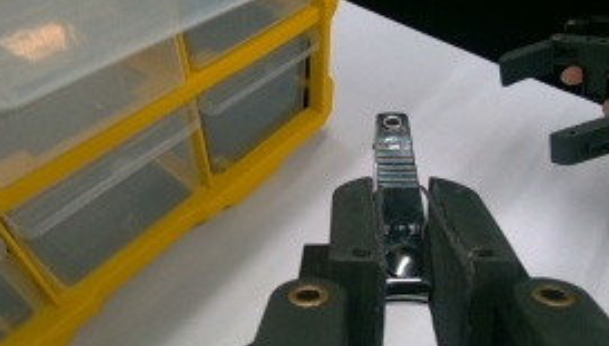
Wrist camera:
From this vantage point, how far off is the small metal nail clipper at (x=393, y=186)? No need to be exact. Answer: It's about 10 centimeters away.
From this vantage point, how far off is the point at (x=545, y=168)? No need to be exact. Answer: It's about 42 centimeters away.
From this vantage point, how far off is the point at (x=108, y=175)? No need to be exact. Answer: It's about 27 centimeters away.
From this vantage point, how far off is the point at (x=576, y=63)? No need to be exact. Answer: It's about 33 centimeters away.
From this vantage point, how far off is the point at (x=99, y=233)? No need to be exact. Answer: It's about 30 centimeters away.
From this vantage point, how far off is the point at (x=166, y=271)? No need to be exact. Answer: It's about 34 centimeters away.
